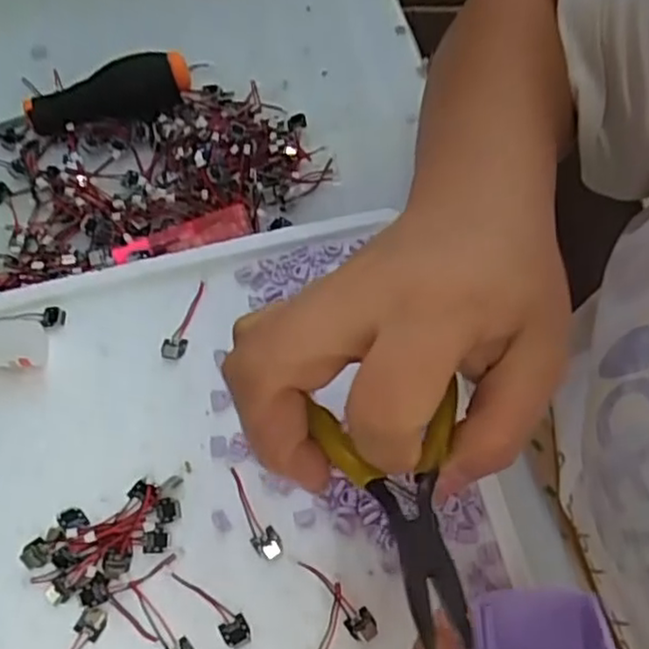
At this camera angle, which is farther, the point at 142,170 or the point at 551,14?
the point at 142,170

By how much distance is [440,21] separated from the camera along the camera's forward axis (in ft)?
3.190

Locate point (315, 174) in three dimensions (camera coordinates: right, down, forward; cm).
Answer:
(-0.5, -9.0, 43.4)

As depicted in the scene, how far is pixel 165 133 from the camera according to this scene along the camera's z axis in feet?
1.501

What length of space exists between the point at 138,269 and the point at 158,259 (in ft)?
0.039

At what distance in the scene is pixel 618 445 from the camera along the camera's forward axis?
0.260 m

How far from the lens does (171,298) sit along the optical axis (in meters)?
0.382

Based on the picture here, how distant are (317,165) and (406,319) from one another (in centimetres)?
26.6

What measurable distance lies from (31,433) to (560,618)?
26.4 centimetres

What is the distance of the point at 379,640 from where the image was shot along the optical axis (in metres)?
0.298

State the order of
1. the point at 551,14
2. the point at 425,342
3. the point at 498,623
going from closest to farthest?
the point at 425,342 → the point at 498,623 → the point at 551,14

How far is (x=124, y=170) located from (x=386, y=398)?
318mm

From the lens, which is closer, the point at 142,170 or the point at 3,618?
the point at 3,618

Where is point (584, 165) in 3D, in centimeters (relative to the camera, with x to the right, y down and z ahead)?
(12.7, -7.6, 34.7)

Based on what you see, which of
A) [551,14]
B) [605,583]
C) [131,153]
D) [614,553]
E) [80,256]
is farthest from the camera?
[131,153]

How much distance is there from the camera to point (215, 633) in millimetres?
302

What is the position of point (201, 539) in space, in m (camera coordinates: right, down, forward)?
(-0.059, 0.104, 0.321)

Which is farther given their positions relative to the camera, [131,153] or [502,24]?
[131,153]

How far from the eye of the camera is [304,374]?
0.623 ft

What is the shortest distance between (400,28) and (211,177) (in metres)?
0.184

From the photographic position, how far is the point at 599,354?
300 mm

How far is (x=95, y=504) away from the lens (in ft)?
1.087

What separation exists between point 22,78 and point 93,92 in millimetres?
69
